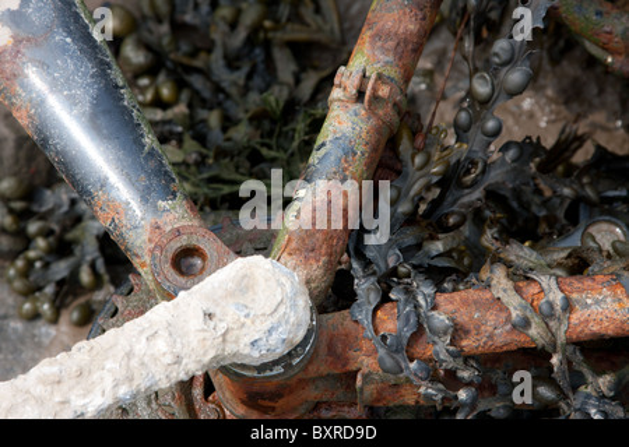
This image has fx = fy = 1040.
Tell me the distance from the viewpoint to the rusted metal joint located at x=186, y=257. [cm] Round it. ~43 centimetres
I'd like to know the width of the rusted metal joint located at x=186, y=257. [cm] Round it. ~3 centimetres
